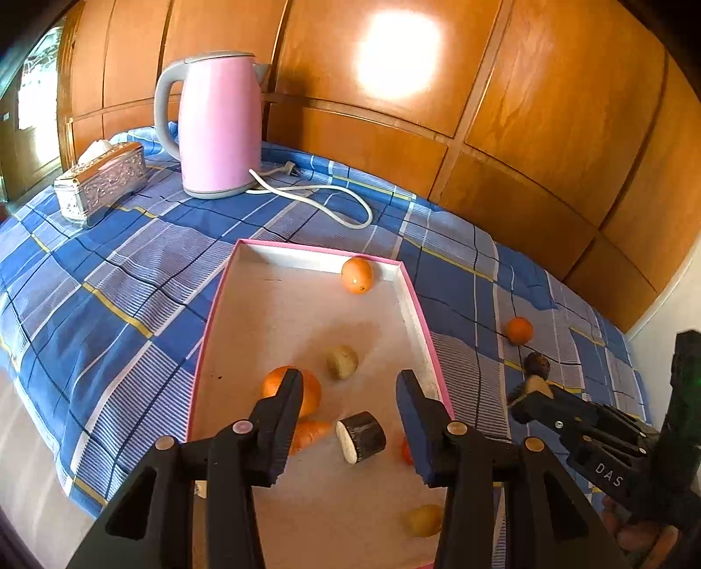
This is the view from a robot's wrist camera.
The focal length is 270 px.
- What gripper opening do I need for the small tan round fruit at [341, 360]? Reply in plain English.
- Measured across, the small tan round fruit at [341, 360] comes to 2.5cm.
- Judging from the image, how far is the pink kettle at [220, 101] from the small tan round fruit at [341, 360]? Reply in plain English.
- Between the pink kettle at [220, 101] and the small tan round fruit at [341, 360], the distance is 37.7cm.
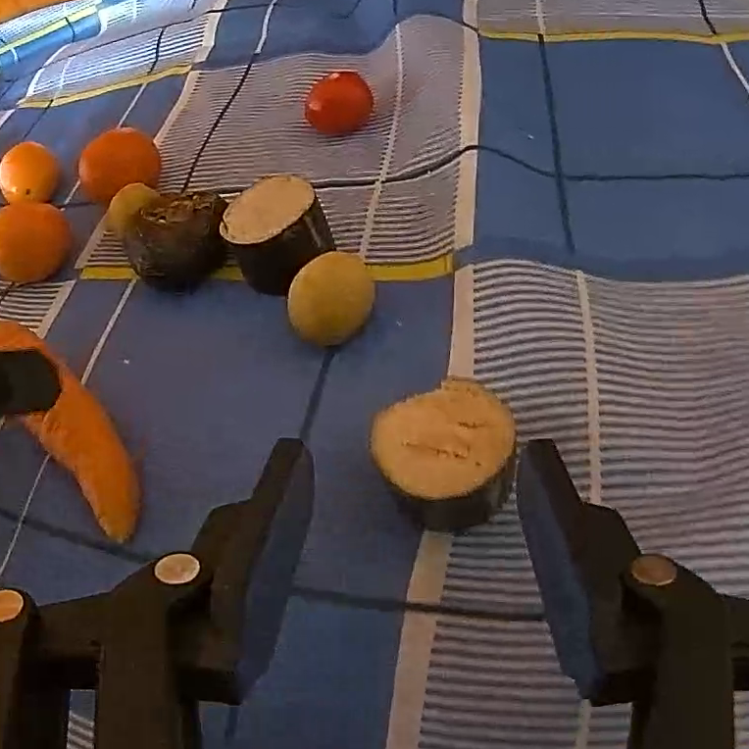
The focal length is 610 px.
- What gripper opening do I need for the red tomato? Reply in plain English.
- Measured across, the red tomato comes to 2.9cm.
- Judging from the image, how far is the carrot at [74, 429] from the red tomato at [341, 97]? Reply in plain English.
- Between the carrot at [74, 429] and the red tomato at [341, 97], the distance is 16.9cm.
